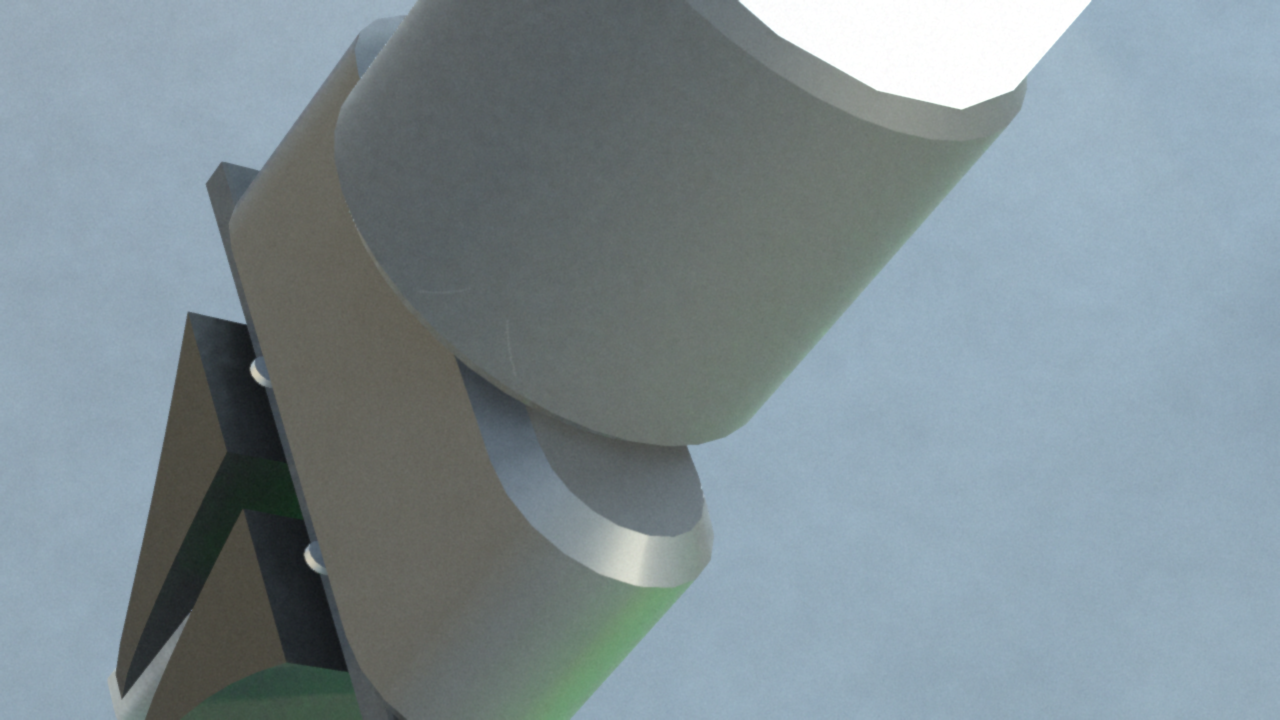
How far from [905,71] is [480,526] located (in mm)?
80

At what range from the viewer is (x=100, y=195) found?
7.729ft

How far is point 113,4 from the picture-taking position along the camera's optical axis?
2.498 metres

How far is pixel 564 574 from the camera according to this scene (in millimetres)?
439

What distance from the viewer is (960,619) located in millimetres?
2101

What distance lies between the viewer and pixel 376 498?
46.1 centimetres

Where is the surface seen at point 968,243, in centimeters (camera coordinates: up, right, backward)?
(7.7, 21.8, -233.4)

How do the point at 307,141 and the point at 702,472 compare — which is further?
the point at 702,472

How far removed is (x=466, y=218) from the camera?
1.421 feet

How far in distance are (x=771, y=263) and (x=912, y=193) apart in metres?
0.019

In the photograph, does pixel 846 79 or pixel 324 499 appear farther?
pixel 324 499

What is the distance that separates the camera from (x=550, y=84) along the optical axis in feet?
1.385

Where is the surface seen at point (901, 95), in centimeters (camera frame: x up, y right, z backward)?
(3.1, 3.1, -41.8)

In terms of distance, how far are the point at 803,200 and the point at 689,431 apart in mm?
43

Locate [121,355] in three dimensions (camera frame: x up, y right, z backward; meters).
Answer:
(0.003, -0.331, -2.249)

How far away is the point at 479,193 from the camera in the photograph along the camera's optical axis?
1.415ft

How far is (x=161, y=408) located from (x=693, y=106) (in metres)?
1.829

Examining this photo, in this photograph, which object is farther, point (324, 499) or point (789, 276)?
point (324, 499)

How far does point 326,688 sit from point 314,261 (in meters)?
0.059

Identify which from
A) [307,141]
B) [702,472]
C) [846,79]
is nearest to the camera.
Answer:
[846,79]

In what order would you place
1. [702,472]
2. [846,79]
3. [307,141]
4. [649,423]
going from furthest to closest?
[702,472]
[307,141]
[649,423]
[846,79]

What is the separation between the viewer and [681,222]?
1.390ft

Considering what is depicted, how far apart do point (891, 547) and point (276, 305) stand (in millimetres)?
1668
